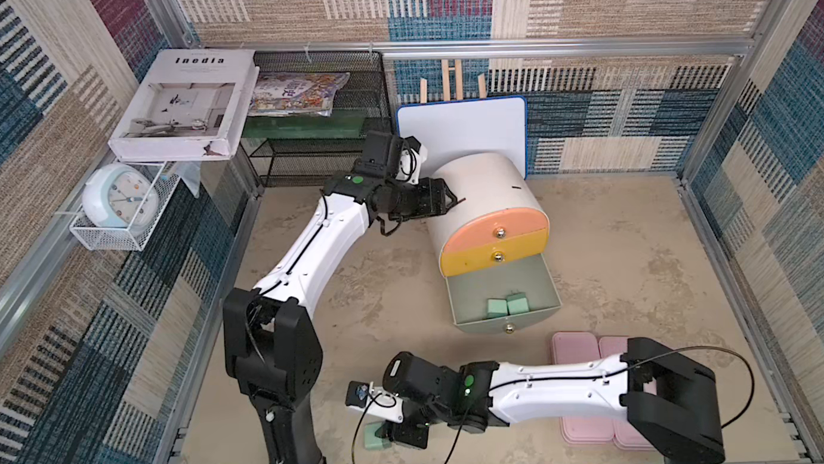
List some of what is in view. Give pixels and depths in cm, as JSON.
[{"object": "white wire basket", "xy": [123, 202], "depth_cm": 66.6}, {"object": "white magazine book", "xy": [190, 104], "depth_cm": 76.4}, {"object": "colourful snack bag", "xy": [302, 93], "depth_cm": 85.4}, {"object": "black wire shelf", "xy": [313, 116], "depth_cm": 83.0}, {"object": "blue framed whiteboard", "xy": [497, 126], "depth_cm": 106.9}, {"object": "white alarm clock", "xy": [115, 194], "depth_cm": 65.8}]
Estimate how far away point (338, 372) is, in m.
0.909
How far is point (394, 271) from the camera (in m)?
1.051
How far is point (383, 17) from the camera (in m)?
0.920
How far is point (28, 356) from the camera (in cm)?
60.5
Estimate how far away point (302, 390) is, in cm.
52.0
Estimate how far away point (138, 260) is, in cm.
81.7
